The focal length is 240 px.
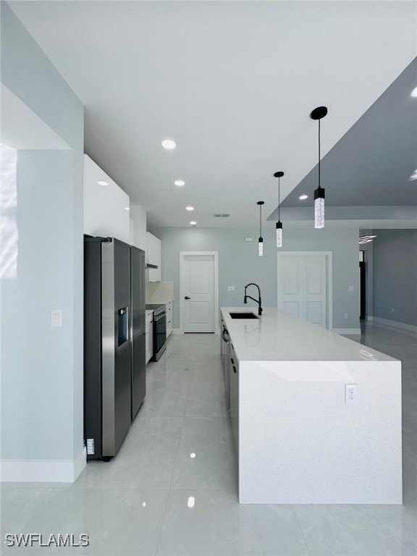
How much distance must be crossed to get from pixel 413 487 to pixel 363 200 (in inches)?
198

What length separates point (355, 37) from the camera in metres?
1.25

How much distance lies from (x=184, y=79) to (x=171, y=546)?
8.66ft

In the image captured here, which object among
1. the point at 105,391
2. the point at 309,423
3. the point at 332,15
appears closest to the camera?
the point at 332,15

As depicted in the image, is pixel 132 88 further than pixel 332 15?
Yes

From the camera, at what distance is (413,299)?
649 centimetres

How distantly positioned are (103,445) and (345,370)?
5.84 ft

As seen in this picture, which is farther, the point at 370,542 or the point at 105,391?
the point at 105,391

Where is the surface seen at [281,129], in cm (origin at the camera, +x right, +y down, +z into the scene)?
(63, -128, 207)

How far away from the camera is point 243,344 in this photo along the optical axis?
71.9 inches

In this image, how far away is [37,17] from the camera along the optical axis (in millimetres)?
1170

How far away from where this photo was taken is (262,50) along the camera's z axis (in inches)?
52.4

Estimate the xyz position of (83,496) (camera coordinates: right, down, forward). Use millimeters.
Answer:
(-780, 1367, 1496)

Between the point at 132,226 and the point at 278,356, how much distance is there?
282 cm

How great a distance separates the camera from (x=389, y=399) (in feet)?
4.73

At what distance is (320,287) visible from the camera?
6.32m

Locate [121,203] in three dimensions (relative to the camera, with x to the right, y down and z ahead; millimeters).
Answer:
(-903, -775, 2502)

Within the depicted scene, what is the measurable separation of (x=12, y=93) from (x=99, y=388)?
72.5 inches

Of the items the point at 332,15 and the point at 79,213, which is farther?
the point at 79,213

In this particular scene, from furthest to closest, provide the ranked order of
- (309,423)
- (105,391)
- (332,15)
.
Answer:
(105,391), (309,423), (332,15)

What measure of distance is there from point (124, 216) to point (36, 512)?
7.70 ft

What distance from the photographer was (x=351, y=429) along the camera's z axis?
1444 mm

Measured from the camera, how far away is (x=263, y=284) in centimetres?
613
